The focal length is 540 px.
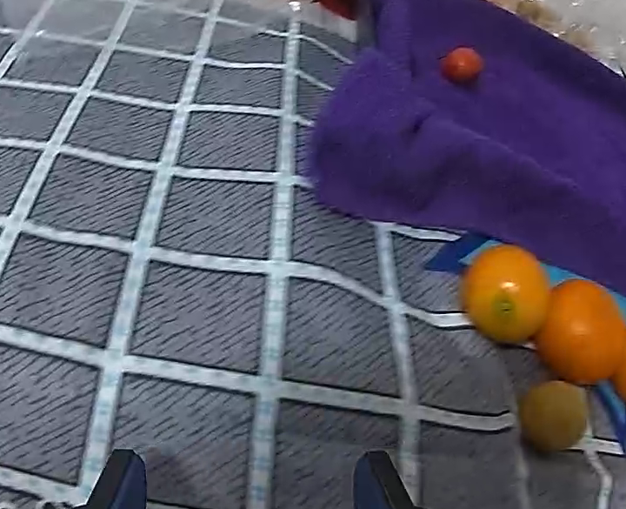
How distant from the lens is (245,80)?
229 mm

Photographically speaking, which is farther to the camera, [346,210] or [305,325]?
[346,210]

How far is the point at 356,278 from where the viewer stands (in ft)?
0.577

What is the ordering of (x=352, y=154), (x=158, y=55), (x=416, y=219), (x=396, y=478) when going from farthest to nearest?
1. (x=158, y=55)
2. (x=416, y=219)
3. (x=352, y=154)
4. (x=396, y=478)

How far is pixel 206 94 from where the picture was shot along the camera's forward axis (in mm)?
218

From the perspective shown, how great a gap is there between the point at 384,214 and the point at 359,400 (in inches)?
3.11

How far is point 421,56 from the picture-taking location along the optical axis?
0.300 metres

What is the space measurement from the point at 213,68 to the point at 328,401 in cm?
16.1

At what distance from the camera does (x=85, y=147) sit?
0.180m

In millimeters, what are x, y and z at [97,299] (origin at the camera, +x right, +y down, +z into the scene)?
(-61, 12, 143)

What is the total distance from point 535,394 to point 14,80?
9.17 inches

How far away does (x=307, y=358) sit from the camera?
0.151 meters

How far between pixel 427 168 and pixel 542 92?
212 mm

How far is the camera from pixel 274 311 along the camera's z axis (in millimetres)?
157

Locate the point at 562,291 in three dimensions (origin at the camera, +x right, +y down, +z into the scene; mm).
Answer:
(92, 11, 182)

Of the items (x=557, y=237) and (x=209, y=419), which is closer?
(x=209, y=419)

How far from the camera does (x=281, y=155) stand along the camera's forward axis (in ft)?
0.655

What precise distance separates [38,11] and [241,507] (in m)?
0.243

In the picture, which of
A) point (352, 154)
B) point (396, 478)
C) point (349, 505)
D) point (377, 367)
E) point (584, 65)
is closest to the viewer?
point (396, 478)

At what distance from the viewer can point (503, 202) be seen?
0.206 meters

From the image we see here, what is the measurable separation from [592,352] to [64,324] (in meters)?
0.174

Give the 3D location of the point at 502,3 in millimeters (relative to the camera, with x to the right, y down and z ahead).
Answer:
(161, -212, 392)

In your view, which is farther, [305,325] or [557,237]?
[557,237]
